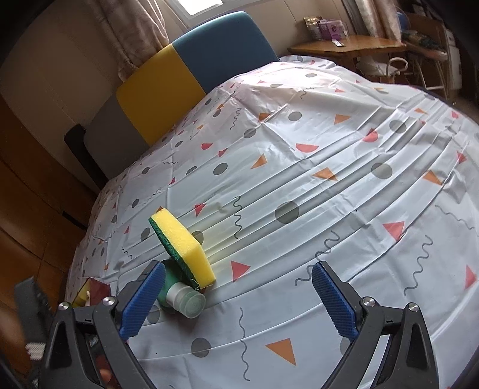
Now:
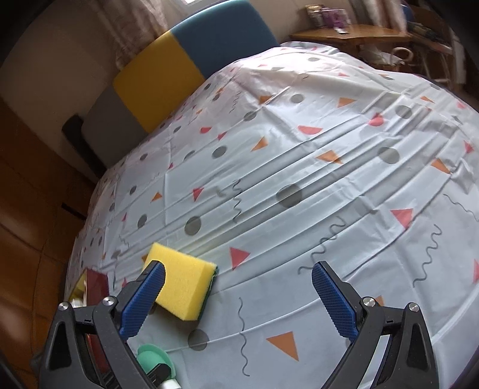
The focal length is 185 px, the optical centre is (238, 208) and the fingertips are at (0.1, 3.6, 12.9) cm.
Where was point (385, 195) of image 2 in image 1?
[377, 209]
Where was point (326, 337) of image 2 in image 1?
[321, 344]
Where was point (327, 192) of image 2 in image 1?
[323, 208]
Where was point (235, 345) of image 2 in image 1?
[236, 351]
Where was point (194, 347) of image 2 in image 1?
[197, 354]
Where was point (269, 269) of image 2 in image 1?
[268, 281]
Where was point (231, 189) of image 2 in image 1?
[232, 205]
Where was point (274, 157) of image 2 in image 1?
[272, 175]
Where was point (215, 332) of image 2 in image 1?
[217, 340]
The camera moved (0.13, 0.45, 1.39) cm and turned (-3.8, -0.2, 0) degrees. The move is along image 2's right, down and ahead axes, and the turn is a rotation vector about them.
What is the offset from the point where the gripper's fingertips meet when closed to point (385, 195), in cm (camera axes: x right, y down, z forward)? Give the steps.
Match in image 1: (377, 209)
Lens distortion: too large to triangulate
Depth by eye ≈ 14.6 cm
Right of the camera ≈ 15.3 cm
Down from the camera ≈ -1.4 cm
Offset = (right, down, depth) - fingertips = (15.3, -1.4, 14.6) - (0.1, 3.6, 12.9) = (15.2, -5.0, 1.7) cm
Between the fingers? no
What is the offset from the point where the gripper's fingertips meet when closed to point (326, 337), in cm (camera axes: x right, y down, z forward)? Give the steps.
Match in image 1: (321, 344)
Lens distortion: too large to triangulate
Depth by eye ≈ 11.4 cm
Right of the camera ≈ 7.5 cm
Down from the camera ≈ 10.9 cm
Offset = (right, down, depth) - fingertips = (7.5, 10.9, 11.4) - (0.1, 3.6, 12.9) = (7.4, 7.3, -1.5) cm
Between the fingers? no
